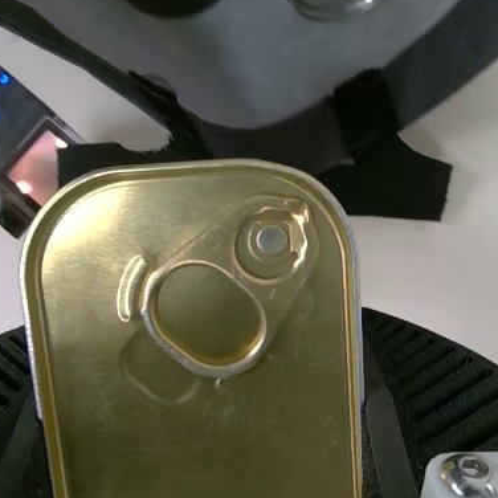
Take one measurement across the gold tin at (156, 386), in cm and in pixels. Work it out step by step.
True size ≈ 5.3 cm
Endpoints: (35, 389), (359, 381)
Size in pixels = √((359 − 35)² + (389 − 381)²) = 324 px
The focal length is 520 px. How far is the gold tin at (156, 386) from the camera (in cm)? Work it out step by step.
Depth = focal length × true size / size in pixels = 520 × 5.3 / 324 = 8.5 cm
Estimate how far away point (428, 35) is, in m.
0.211
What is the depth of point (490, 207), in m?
0.248
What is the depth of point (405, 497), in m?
0.066
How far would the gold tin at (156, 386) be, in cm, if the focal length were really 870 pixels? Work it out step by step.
Depth = focal length × true size / size in pixels = 870 × 5.3 / 324 = 14.2 cm
